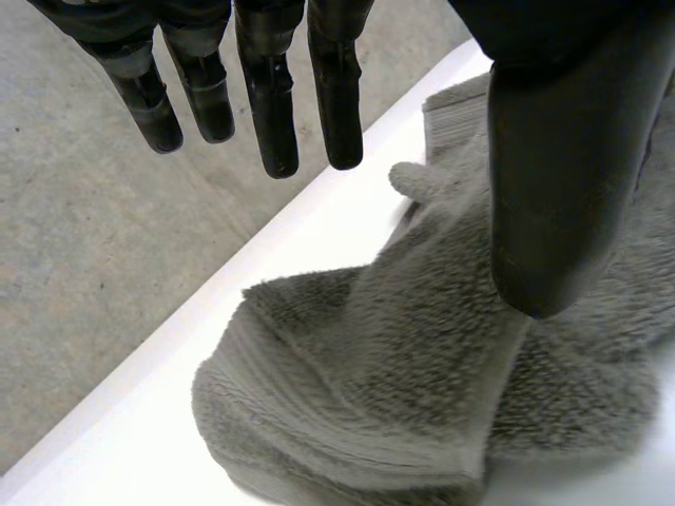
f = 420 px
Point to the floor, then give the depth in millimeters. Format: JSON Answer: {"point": [95, 264], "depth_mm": 586}
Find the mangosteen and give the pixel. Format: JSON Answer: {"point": null}
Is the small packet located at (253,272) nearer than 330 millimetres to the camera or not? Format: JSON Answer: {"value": null}
